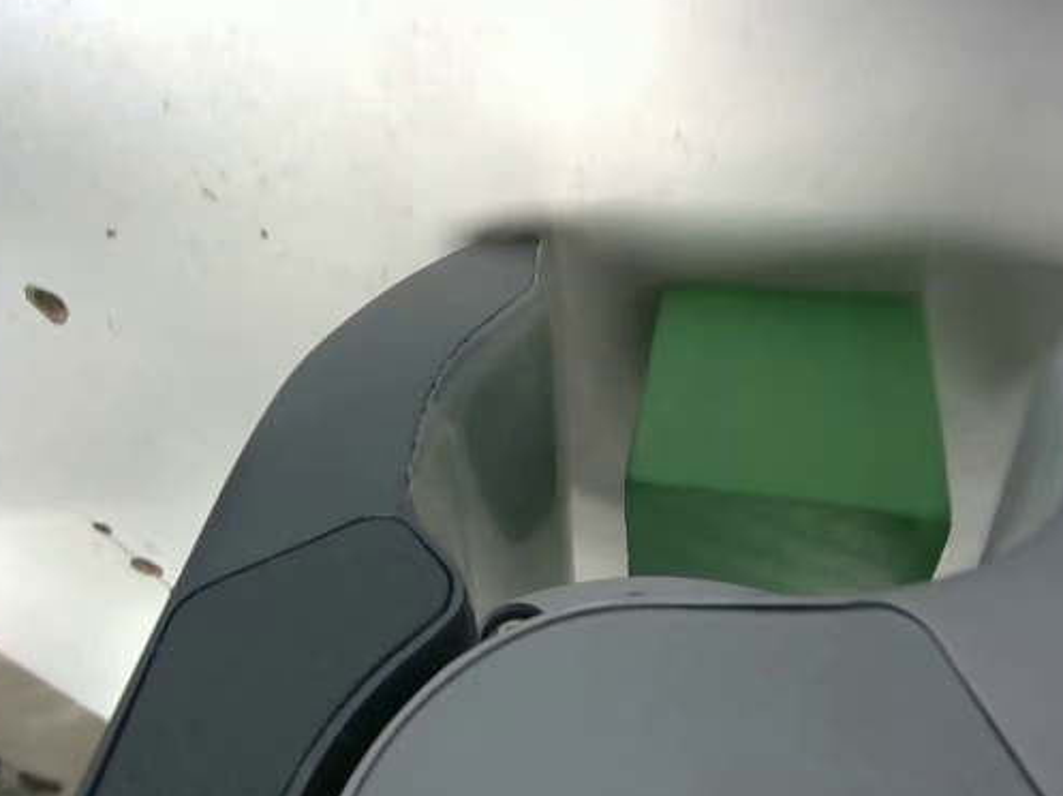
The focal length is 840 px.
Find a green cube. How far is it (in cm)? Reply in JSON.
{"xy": [786, 473], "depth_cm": 10.4}
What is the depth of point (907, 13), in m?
0.098
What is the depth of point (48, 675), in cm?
37.1
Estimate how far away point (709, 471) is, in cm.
10.5
